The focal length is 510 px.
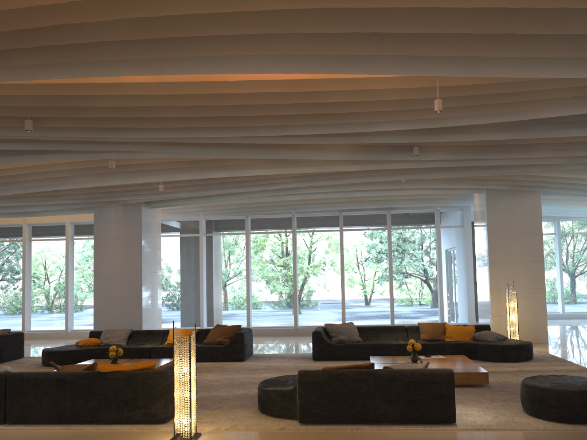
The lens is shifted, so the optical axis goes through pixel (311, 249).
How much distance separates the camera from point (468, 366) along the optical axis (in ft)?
24.7

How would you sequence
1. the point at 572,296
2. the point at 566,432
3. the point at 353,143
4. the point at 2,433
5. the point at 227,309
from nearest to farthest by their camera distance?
the point at 566,432
the point at 2,433
the point at 353,143
the point at 227,309
the point at 572,296

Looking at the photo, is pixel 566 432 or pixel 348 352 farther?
pixel 348 352

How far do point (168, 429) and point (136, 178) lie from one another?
5.66 metres

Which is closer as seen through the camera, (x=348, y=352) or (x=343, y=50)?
(x=343, y=50)

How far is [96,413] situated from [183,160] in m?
4.83

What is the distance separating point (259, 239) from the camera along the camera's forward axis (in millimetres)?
15046

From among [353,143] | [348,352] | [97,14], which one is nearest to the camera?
[97,14]

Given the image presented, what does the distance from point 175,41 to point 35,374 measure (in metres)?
4.00

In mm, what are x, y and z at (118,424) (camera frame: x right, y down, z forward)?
(-2146, 1954, 5676)

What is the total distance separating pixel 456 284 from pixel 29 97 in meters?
11.6

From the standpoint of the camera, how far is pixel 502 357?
9.06m

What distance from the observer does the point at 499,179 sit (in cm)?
1120

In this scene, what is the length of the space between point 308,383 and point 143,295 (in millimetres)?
8219

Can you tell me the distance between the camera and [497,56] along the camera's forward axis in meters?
4.68

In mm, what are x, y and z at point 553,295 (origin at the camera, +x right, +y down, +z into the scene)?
(8557, 1646, 17950)

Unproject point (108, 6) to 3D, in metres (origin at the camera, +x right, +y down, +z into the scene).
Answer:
(-1.68, -2.01, 4.20)

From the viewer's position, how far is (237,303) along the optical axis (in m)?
15.0

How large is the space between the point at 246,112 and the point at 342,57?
198 centimetres

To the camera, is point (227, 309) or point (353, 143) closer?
point (353, 143)

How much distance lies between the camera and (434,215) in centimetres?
1465

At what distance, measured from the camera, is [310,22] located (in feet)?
14.2

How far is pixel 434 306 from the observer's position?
14.5 m
